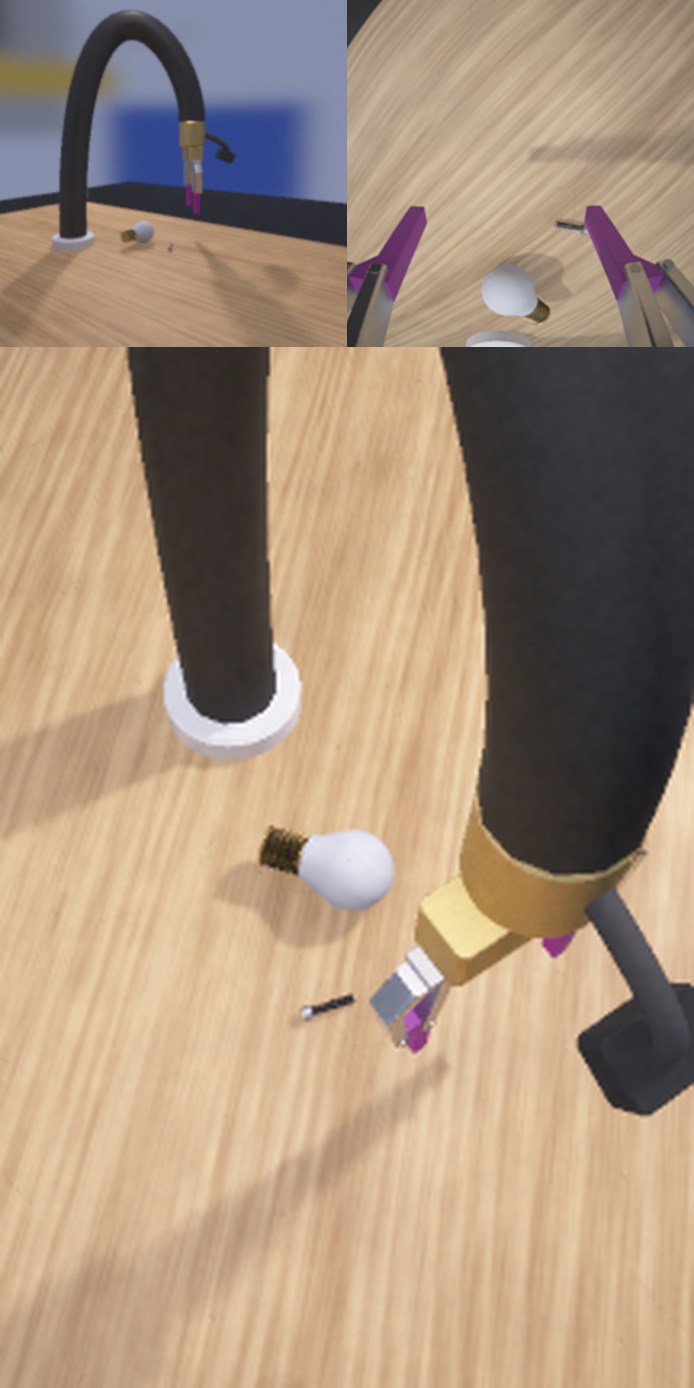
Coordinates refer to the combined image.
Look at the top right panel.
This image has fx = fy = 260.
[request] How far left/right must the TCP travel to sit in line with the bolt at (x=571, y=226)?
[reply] 2.2 inches to the right
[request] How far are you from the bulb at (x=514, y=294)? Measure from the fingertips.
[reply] approx. 4.1 inches
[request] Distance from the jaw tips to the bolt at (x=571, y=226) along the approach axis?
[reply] approx. 2.7 inches
